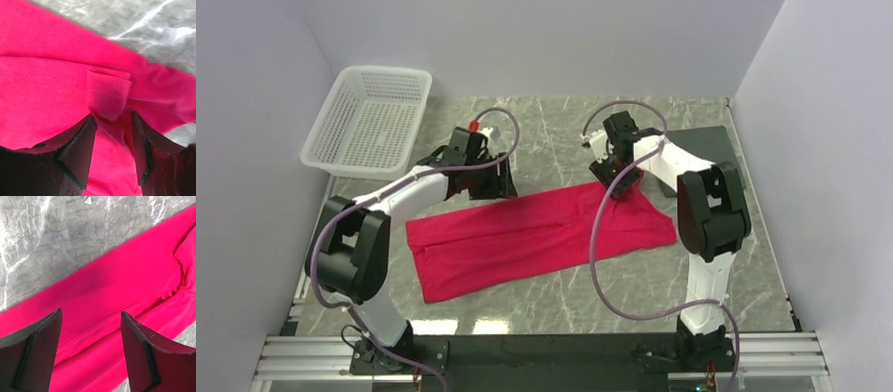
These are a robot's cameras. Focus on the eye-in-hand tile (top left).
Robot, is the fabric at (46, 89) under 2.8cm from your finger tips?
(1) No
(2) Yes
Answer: (1) No
